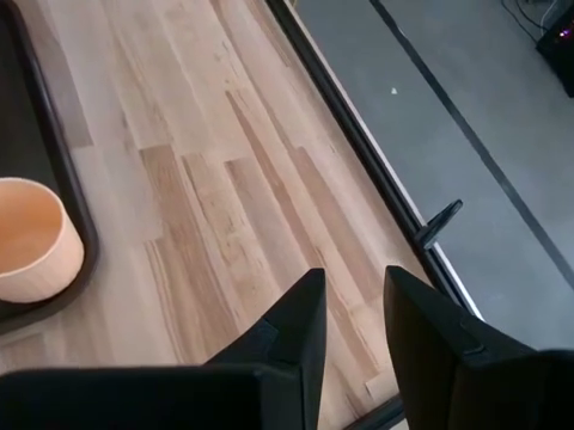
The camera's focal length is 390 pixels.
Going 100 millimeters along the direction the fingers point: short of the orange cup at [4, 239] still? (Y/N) Y.
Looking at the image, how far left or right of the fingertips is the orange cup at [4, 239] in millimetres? Left 289 millimeters.
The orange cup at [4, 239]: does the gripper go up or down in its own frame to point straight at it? Down.
